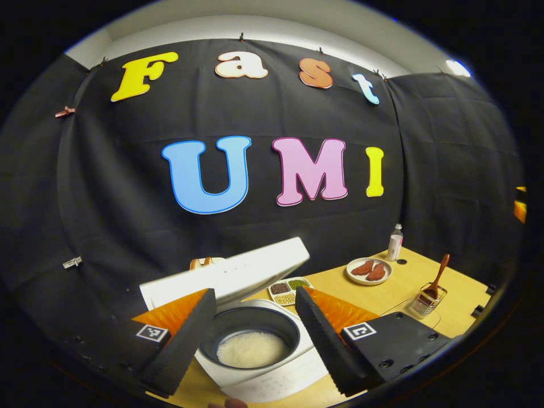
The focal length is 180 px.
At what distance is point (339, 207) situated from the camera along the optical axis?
0.780 m

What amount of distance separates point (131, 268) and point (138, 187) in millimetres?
380

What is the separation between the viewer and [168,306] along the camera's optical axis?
9.0 cm

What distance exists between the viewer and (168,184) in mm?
561

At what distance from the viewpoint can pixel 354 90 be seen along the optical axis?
0.765 m

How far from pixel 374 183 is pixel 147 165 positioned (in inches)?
40.25

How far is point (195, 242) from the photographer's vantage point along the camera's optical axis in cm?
61.6

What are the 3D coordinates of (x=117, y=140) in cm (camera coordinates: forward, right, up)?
(45.7, -57.4, 28.3)

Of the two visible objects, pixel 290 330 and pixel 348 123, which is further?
pixel 348 123

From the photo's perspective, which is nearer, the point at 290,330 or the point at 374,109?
the point at 290,330

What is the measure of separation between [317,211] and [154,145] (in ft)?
2.310

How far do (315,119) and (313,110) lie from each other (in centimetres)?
4.8

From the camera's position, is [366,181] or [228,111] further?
[366,181]

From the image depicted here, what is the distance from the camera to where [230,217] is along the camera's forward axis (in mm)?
649

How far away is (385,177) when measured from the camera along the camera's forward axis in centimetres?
87.5

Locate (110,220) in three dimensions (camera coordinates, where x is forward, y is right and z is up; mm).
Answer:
(485, -609, -69)

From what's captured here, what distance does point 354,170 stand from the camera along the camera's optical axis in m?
0.792
